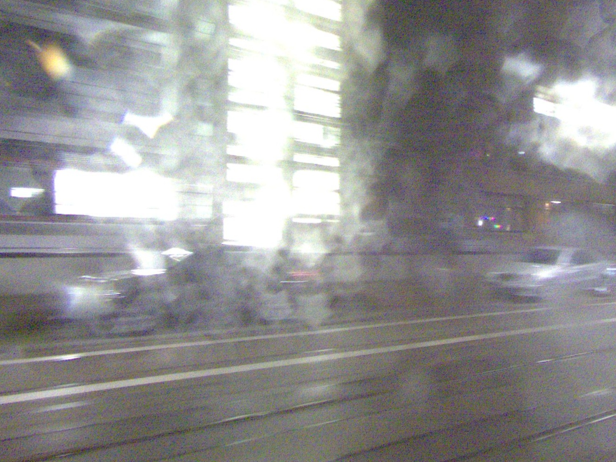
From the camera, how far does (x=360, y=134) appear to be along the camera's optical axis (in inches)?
424

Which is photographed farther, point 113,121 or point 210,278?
point 113,121

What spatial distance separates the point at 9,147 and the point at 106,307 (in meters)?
14.6

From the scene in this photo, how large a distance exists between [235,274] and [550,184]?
31457mm

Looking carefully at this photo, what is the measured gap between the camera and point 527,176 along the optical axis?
31.5 meters

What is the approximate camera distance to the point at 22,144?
61.5 feet

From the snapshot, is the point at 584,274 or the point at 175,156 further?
the point at 175,156

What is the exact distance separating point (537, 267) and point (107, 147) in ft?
52.7

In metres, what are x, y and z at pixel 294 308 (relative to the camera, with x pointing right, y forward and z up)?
(-0.24, 8.80, -1.43)

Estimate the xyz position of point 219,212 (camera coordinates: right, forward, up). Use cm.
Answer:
(-349, 1856, 71)

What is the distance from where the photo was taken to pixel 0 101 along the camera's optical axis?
17786mm

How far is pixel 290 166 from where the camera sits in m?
19.0

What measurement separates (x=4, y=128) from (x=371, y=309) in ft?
53.5

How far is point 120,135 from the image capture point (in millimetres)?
20025

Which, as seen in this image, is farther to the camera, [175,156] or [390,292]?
[175,156]

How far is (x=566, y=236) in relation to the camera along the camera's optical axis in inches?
1326

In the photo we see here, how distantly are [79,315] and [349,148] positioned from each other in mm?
15561

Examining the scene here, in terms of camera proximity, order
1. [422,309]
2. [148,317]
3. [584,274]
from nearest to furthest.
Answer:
[148,317]
[422,309]
[584,274]

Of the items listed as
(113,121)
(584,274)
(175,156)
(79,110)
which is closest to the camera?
(584,274)

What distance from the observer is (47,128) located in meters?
19.0

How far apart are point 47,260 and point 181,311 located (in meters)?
5.21

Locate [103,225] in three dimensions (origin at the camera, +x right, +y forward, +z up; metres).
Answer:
(-8.42, 19.78, 0.22)

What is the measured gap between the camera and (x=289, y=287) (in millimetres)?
8794
